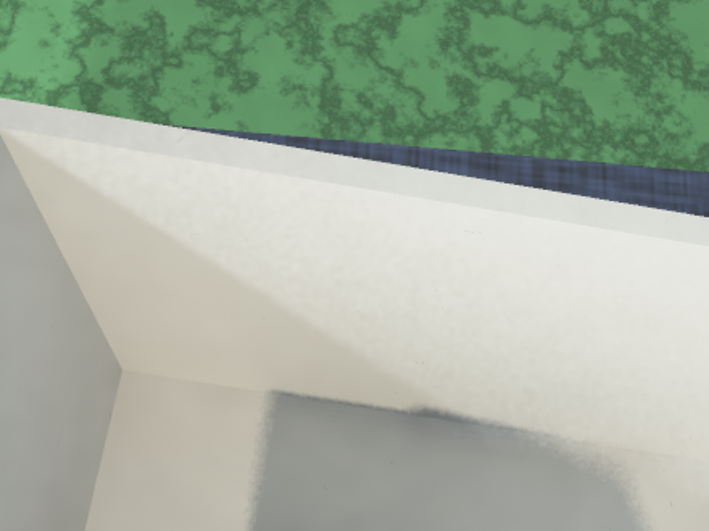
| pixel x=537, y=15 depth estimate | 1477 millimetres |
| pixel x=224, y=457 camera depth | 459 millimetres |
| more remote of pixel x=231, y=116 and pixel x=97, y=132 | Pixel x=231, y=116 |
| deeper object, pixel x=379, y=367 vs pixel x=335, y=161 | Pixel x=379, y=367 |
